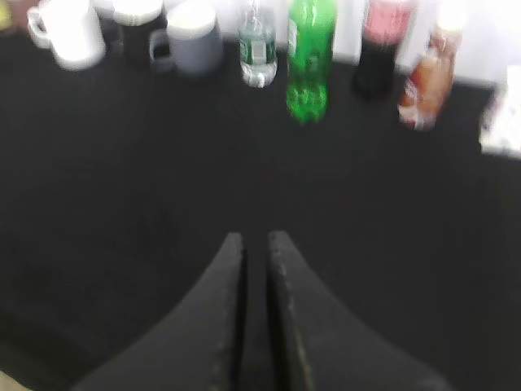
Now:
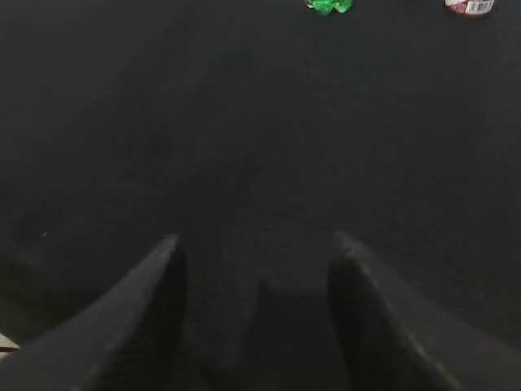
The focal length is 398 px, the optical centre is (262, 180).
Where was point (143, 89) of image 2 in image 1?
[155, 179]
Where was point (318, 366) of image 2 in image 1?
out of view
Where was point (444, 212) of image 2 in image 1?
[381, 290]
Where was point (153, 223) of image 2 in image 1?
[166, 297]
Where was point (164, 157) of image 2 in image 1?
[173, 241]
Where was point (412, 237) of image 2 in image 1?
[357, 310]
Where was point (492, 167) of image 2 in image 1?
[417, 254]
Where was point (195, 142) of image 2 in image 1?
[197, 228]
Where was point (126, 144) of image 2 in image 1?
[143, 229]
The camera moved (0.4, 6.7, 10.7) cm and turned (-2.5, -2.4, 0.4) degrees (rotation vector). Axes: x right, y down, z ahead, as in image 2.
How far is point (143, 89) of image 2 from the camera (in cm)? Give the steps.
Same point in image 1: (155, 179)
Lens distortion: small
With the camera's turn undone = (155, 179) rotated by (2.5, 2.4, -0.4) degrees = (173, 162)
Parallax in y = 162 - 89 = 73 px
Pixels from centre = 162 - 180 = -18 px
Depth = (focal length * move down - pixels from centre * move ahead) / parallax = (398 * 6.7 - (-18) * 10.7) / 73 = (2666.6 - (-192.6)) / 73 = 2859.2 / 73 = 39.2 cm
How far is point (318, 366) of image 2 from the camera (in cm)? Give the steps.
Same point in image 1: out of view, so can't triangulate
Estimated depth ~ 22.9 cm
